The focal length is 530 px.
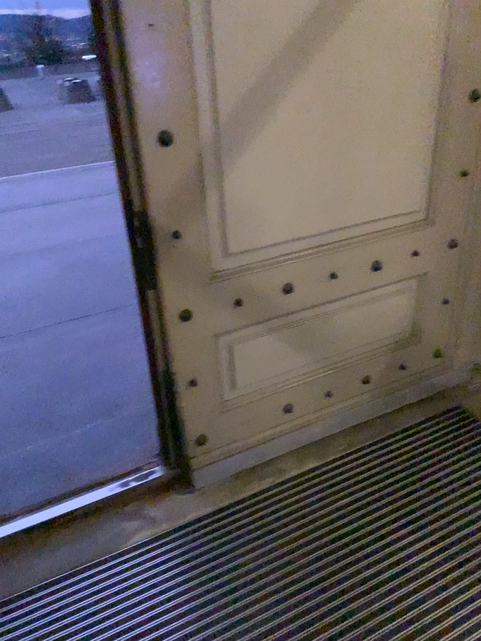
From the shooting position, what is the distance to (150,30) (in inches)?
50.1

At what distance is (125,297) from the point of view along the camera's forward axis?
3.35 metres

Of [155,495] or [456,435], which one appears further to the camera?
[456,435]

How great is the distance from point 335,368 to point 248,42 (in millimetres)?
1192

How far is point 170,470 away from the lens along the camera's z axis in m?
1.94

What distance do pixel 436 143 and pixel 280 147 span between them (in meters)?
0.61

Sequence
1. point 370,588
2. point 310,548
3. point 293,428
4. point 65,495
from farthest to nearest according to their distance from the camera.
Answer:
point 293,428 → point 65,495 → point 310,548 → point 370,588

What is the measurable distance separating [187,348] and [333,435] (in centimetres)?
79

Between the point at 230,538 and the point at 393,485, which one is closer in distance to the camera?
the point at 230,538

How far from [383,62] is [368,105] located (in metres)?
0.13

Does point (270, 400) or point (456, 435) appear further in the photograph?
point (456, 435)

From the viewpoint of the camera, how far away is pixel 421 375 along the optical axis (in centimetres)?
228

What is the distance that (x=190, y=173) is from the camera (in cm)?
147

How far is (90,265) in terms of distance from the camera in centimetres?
386

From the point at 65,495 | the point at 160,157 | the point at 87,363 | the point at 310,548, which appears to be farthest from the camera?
the point at 87,363

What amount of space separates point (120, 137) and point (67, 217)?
147 inches

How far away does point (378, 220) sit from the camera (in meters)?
1.85

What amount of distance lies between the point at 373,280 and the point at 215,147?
2.63ft

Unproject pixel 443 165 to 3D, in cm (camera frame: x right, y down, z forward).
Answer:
(72, -52, 187)

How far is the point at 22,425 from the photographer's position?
2.26 m

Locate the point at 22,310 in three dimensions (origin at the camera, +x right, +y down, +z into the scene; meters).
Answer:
(-1.34, -0.02, 3.28)

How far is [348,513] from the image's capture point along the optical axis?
181 cm

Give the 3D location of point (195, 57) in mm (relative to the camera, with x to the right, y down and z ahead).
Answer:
(-113, -659, 1365)
